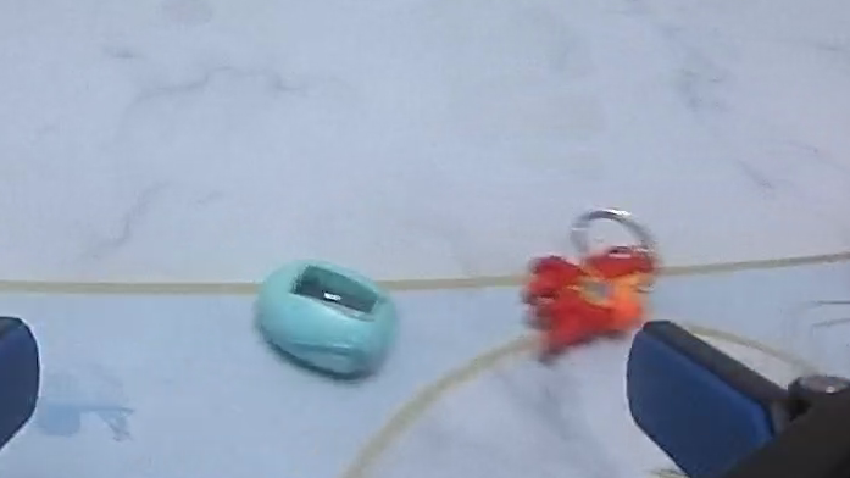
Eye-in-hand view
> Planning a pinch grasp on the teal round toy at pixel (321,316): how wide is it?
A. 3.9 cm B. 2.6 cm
A. 3.9 cm
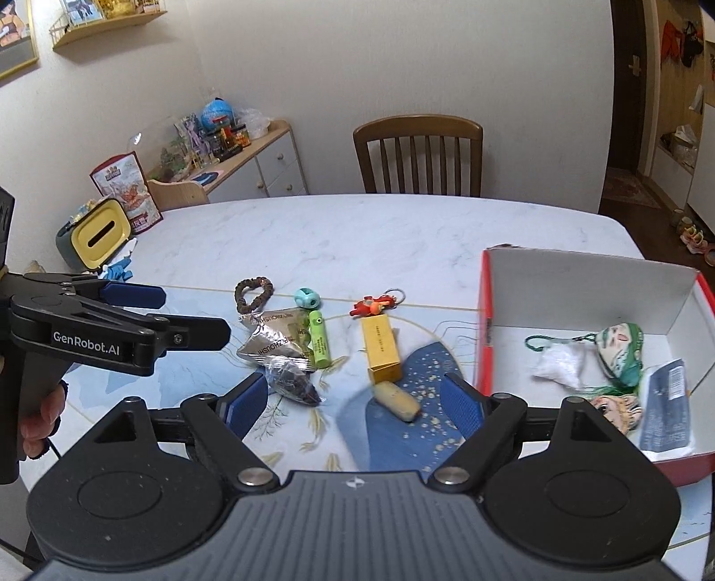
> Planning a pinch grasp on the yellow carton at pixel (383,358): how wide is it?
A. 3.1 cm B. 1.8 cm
A. 3.1 cm
